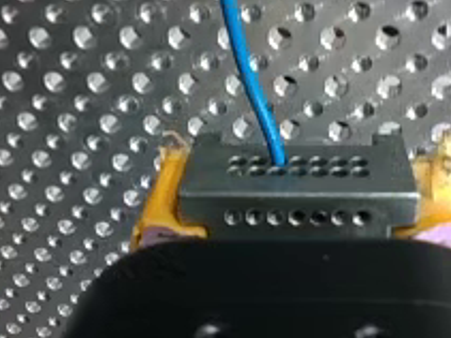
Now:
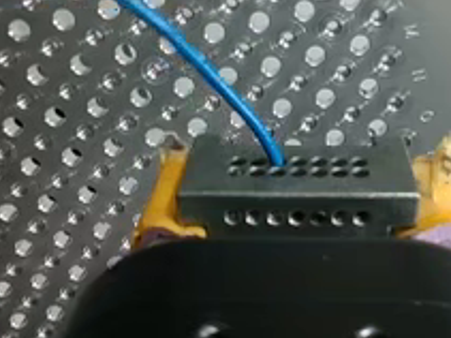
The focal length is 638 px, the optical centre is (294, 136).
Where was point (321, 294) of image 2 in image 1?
on the gripper
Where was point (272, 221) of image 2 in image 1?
moved
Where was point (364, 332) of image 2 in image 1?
on the gripper
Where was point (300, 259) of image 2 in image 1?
on the gripper
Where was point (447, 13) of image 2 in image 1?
out of view
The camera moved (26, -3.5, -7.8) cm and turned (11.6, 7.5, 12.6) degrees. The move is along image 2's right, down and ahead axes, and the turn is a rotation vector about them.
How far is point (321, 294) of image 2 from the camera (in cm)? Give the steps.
Same point in image 1: it moves with the camera, so can't triangulate
Depth by eye: about 7.9 cm
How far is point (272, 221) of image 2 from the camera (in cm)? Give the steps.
Same point in image 1: it moved, so can't triangulate
Depth by eye: about 11.9 cm
